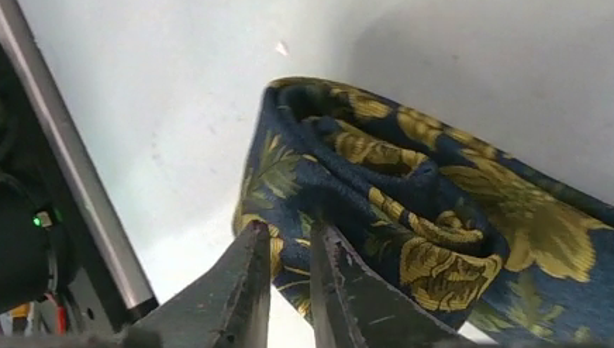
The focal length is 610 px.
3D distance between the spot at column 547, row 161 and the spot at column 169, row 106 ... 5.6 inches
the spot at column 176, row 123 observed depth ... 9.1 inches
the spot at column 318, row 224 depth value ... 5.4 inches
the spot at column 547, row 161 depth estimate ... 5.8 inches
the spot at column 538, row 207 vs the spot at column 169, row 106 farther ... The spot at column 169, row 106
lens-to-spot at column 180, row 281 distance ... 10.1 inches
